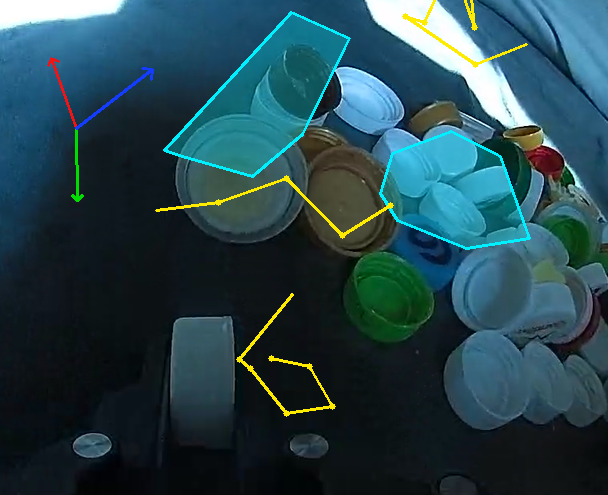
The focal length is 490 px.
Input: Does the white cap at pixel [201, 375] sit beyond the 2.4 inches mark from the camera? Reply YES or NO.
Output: YES
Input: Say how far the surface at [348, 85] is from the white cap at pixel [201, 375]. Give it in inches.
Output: 6.7
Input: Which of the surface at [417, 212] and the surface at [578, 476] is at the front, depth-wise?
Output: surface at [578, 476]
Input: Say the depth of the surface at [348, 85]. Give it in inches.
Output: 8.8
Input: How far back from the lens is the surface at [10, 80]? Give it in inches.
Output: 6.0
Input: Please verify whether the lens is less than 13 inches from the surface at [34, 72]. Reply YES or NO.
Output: YES
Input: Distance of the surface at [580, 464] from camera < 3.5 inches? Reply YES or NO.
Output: NO
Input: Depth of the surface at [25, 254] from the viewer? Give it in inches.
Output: 4.6
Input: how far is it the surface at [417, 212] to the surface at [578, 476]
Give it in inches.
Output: 5.0
